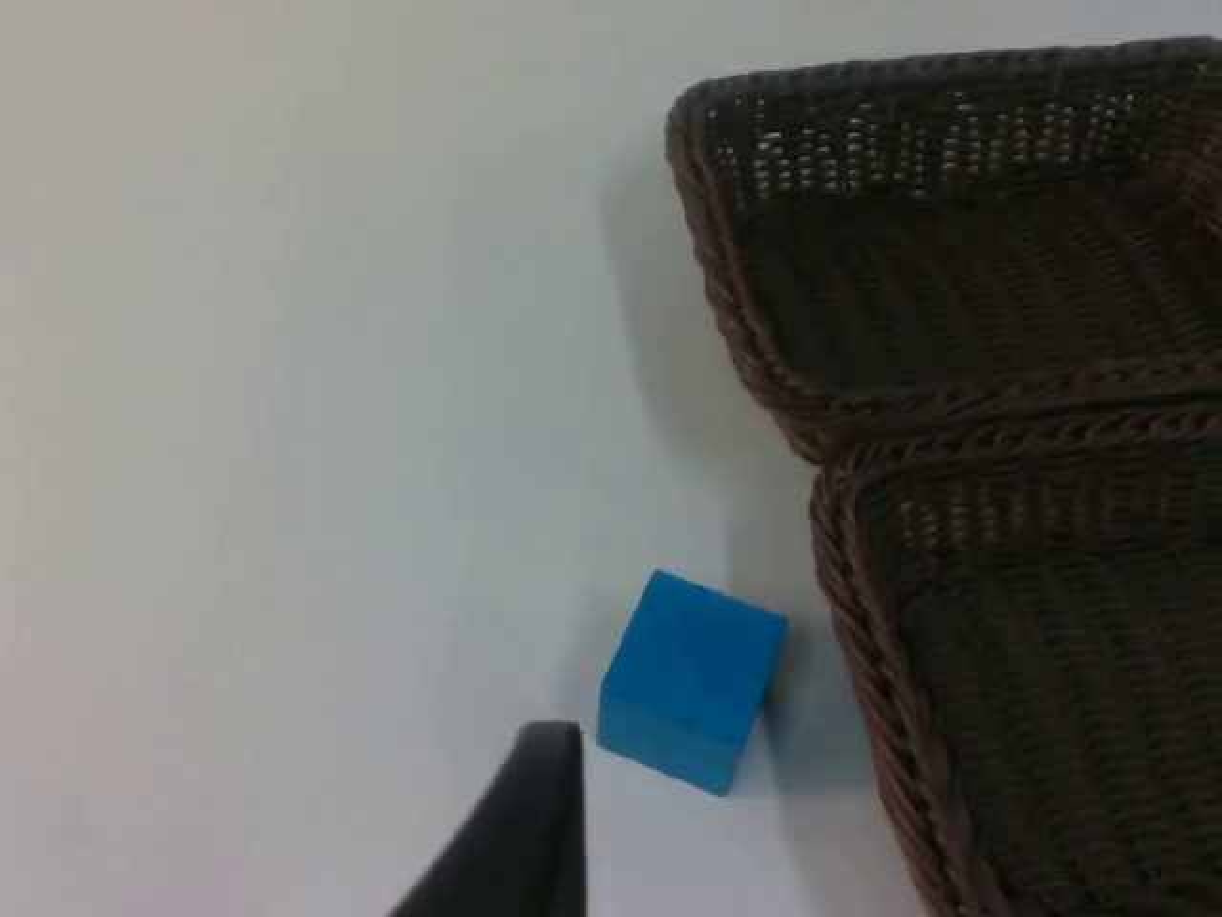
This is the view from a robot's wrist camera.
Does the blue cube located at (694,681) surpass 10 centimetres in width?
No.
Give me the range from the camera to the blue cube located at (694,681). Report lengths in centimeters. Answer in a sentence.
It's about 37.9 centimetres away.
